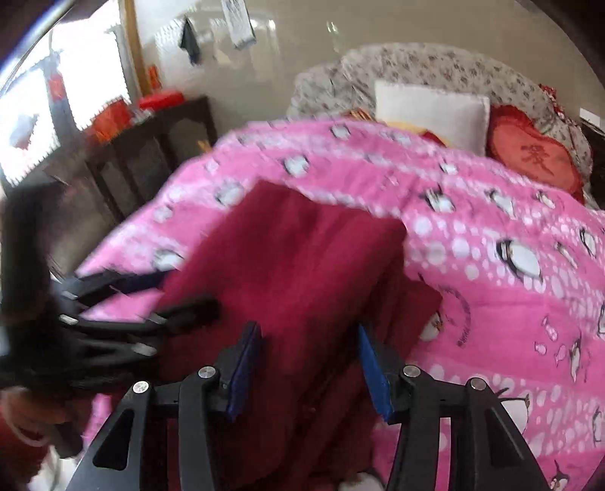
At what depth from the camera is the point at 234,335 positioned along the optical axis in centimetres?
13.0

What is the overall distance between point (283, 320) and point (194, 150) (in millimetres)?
2238

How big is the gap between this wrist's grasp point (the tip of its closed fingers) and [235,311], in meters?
0.05

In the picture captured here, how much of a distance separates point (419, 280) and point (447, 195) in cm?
13.1

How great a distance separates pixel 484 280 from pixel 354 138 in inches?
12.07

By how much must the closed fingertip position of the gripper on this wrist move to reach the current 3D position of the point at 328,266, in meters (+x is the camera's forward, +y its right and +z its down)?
(0.001, 0.013, -0.036)

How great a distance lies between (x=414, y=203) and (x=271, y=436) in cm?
24.7

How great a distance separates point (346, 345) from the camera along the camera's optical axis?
0.12 meters

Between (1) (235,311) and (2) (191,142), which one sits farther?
(2) (191,142)

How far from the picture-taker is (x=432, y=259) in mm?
188

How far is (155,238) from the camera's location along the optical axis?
30.1 centimetres

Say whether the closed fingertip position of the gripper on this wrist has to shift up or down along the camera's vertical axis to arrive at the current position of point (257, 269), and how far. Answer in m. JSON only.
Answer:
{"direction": "up", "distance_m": 0.033}

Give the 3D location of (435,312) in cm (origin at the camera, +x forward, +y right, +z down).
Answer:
(15.8, 10.2, 3.7)

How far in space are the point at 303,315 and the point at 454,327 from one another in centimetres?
12.5

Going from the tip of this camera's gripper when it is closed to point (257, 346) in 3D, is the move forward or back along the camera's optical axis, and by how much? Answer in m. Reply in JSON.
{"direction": "back", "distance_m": 0.024}

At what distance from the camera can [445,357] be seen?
13.9 centimetres

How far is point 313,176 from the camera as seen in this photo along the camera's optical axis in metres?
0.28

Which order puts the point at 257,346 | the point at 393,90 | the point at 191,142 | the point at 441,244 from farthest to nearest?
the point at 191,142 > the point at 393,90 > the point at 441,244 > the point at 257,346

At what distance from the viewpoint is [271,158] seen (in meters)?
0.34

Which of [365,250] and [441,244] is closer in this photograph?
[365,250]

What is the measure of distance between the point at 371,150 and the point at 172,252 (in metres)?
0.34

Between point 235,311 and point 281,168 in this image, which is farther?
point 281,168

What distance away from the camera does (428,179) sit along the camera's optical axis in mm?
257

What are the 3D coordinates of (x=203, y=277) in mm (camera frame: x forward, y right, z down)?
(148, -68, 8)

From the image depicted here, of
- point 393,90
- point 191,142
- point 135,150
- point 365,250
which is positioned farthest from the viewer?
point 191,142

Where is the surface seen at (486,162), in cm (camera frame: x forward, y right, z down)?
(31.4, 35.4, -19.8)

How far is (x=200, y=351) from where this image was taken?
119mm
